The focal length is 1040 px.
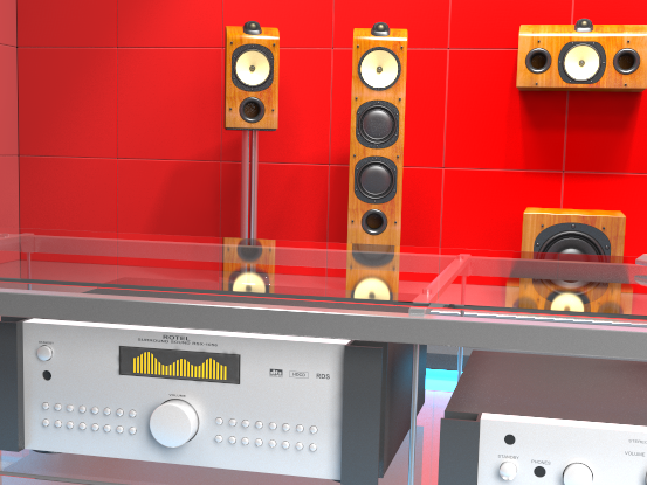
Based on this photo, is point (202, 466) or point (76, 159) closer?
point (202, 466)

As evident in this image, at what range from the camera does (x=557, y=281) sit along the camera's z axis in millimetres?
1152

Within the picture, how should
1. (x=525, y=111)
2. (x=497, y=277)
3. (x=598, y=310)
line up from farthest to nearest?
(x=525, y=111) > (x=497, y=277) > (x=598, y=310)

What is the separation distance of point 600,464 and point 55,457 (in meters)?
0.59

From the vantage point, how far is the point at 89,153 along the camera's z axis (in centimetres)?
482

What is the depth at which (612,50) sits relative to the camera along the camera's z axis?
4043mm

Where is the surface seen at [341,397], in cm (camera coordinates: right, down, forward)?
(2, 16, 104)

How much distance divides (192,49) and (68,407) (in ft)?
12.2

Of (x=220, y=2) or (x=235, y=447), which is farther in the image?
(x=220, y=2)

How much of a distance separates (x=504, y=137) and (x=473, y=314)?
1.02 m

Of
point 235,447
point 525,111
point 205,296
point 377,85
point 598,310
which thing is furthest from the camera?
point 525,111

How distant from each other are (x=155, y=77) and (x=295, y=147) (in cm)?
73

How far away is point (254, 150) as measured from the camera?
4.12 m

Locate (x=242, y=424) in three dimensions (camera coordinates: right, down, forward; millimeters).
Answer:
(-83, 188, 1059)

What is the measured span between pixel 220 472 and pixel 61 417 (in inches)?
7.1

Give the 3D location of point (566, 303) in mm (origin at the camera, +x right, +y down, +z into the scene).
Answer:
(231, 58, 985)

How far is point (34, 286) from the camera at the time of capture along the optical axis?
409 centimetres

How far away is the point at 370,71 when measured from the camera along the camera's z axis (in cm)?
395

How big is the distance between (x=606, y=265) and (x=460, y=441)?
1.40 feet

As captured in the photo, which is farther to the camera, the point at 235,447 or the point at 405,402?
the point at 405,402

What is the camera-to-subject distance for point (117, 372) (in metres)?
1.09

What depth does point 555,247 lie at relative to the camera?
3780mm

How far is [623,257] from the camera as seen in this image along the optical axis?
143cm
